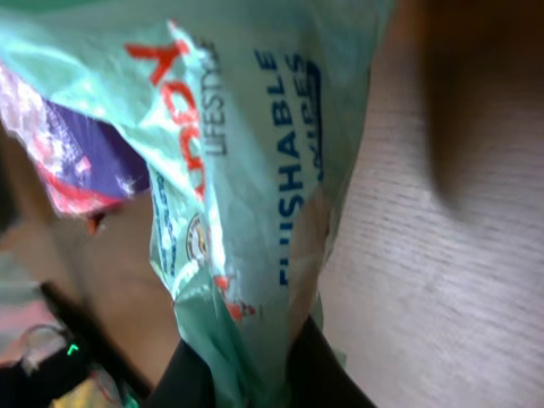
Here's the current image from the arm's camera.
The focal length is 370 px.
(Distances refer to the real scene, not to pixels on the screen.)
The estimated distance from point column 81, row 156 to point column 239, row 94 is 154 millimeters.
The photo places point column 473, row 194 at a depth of 123 millimeters.
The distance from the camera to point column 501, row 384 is 143 millimeters.
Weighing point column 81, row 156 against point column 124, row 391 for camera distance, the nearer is point column 81, row 156.
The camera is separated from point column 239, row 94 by 60 millimeters.
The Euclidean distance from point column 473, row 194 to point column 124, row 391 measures 500 millimeters.
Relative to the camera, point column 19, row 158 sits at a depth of 467 millimeters.
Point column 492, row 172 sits 118 millimeters from the camera.
